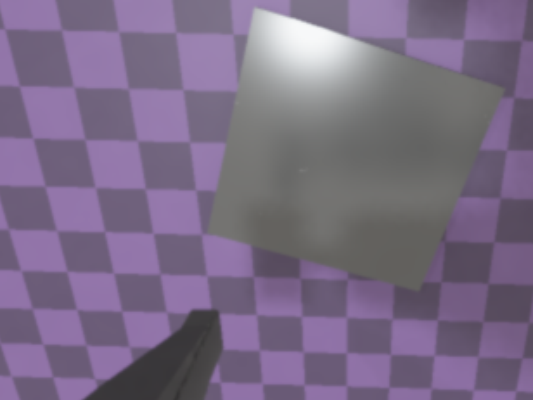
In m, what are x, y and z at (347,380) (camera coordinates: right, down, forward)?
(0.040, 0.084, 0.205)

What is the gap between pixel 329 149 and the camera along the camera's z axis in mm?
153

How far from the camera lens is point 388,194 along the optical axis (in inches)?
6.12

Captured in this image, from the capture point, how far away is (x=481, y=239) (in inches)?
6.19

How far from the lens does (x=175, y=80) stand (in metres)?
0.160

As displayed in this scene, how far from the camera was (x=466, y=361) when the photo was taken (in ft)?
0.607

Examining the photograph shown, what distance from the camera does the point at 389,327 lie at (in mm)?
186

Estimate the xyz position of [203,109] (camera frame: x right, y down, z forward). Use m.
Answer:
(-0.021, -0.034, 0.162)

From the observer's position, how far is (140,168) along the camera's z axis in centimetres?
17.9

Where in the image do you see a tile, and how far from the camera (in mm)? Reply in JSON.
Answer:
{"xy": [347, 151], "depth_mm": 152}

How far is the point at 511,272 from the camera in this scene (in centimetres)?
16.0
